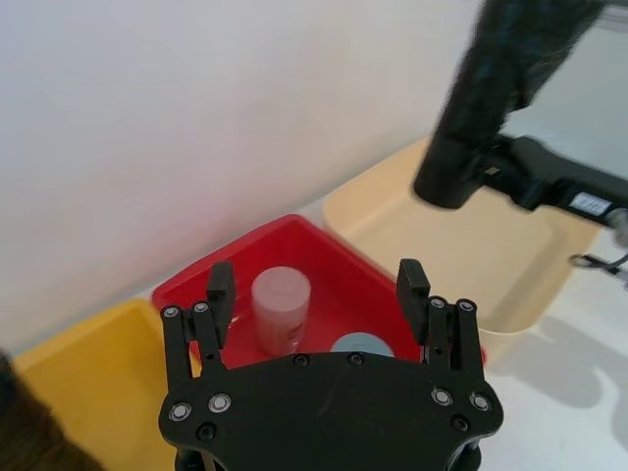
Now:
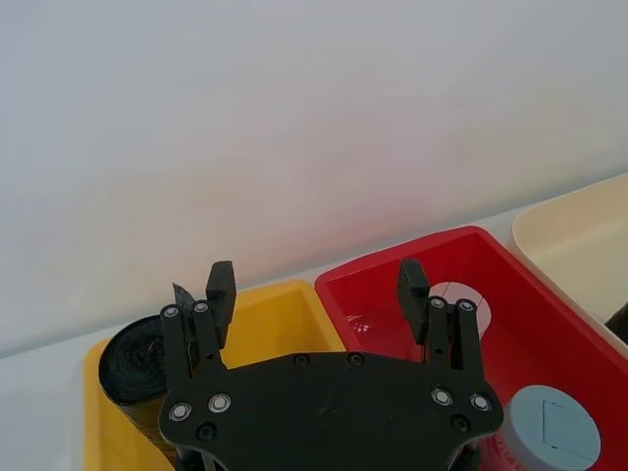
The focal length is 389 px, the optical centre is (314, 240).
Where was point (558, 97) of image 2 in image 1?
[340, 97]
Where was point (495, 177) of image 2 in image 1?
[307, 169]
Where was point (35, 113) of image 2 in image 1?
out of view
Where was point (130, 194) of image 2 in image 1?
out of view
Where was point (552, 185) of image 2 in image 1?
[357, 169]
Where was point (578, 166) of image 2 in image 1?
[373, 150]
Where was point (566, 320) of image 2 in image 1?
[368, 277]
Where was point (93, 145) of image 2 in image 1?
out of view
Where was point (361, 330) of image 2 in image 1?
hidden
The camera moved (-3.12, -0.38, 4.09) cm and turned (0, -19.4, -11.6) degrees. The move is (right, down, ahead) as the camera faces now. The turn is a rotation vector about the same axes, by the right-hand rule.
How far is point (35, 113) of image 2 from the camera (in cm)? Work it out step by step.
Same point in image 1: out of view, so can't triangulate
Estimated depth ≈ 26.1 cm
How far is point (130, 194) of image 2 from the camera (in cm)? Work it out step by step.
Same point in image 1: out of view, so can't triangulate
Estimated depth ≈ 32.0 cm
